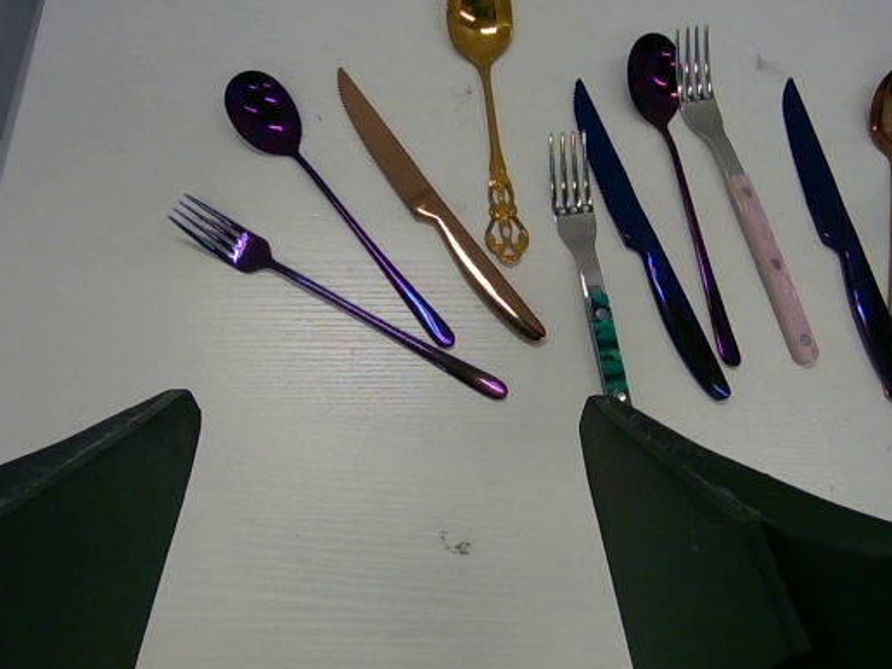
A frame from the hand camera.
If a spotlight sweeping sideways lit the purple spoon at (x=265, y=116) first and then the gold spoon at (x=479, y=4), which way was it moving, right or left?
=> right
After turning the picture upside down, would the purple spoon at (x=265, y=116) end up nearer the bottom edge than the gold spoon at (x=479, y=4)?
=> no
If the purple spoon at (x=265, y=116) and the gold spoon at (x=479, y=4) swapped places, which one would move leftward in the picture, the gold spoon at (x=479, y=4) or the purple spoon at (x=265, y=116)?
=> the gold spoon
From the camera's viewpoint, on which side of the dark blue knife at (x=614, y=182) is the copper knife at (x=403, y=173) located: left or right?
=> left
